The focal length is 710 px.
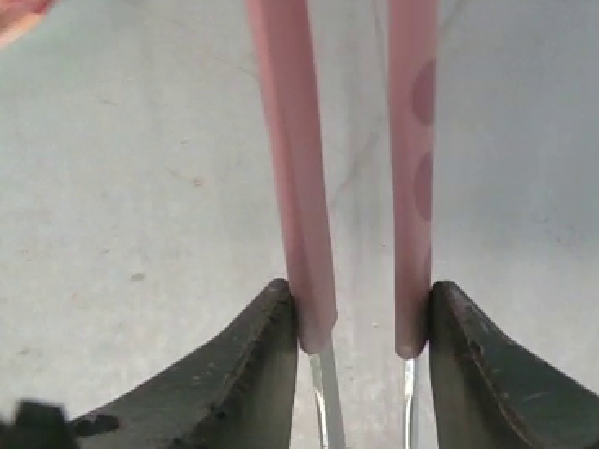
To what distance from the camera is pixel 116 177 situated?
0.651 ft

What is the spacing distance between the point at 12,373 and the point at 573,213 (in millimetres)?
168

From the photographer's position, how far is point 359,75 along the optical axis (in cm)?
18.0

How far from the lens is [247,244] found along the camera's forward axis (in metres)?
0.195

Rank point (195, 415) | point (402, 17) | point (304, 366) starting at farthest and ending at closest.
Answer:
point (304, 366) → point (402, 17) → point (195, 415)

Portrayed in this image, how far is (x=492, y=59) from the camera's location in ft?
0.568

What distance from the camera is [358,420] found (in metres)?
0.200

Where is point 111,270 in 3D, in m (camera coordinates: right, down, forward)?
(-0.052, 0.013, 0.205)

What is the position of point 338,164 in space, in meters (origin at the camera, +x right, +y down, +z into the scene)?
(0.011, -0.016, 0.186)

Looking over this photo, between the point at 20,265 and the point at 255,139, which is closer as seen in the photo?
the point at 255,139

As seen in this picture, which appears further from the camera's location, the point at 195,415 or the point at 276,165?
the point at 276,165

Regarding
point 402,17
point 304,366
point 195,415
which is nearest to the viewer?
point 195,415

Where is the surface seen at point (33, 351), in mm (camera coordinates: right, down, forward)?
(-77, 37, 215)

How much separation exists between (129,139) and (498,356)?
0.426 feet

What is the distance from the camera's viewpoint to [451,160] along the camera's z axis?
18.0 cm

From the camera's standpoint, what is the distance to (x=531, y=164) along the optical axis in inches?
6.96

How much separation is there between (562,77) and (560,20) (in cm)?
1.4

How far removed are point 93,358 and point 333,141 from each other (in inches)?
3.76

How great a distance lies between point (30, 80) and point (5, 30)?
2.1cm

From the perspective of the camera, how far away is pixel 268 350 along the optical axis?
108 mm

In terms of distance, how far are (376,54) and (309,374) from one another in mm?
90

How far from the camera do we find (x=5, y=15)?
7.44 inches

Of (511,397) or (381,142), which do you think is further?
(381,142)
